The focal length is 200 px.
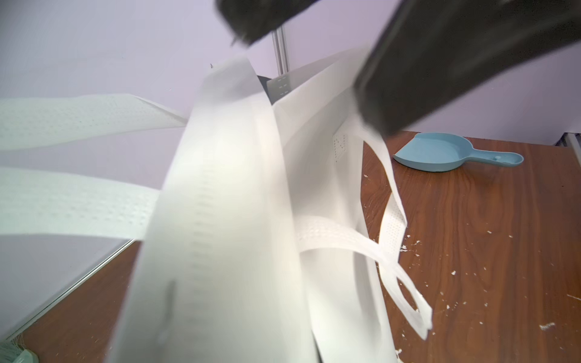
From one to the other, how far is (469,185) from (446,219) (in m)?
0.11

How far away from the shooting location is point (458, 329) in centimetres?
23.4

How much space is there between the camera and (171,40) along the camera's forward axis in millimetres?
429

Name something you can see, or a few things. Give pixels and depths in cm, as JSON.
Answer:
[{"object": "light-blue dustpan", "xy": [440, 154], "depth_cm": 45.9}]

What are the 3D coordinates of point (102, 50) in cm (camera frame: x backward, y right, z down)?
(-35.1, -32.4, -23.5)

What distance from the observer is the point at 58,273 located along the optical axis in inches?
14.75

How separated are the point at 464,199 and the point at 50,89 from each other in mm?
708

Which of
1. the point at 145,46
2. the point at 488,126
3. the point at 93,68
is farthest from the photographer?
the point at 488,126

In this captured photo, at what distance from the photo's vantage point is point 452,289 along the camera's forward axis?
0.873 feet

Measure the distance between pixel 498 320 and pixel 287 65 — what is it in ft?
2.48

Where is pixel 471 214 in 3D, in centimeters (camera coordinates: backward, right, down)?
(-34.1, 30.4, 2.9)

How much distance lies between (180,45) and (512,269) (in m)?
0.69

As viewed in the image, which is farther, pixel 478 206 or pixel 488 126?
pixel 488 126

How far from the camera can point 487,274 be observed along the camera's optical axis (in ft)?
0.89

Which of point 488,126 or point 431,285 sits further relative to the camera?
point 488,126

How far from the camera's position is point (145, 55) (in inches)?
15.76

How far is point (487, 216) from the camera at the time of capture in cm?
33.4

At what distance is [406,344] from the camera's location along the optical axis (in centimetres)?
23.2
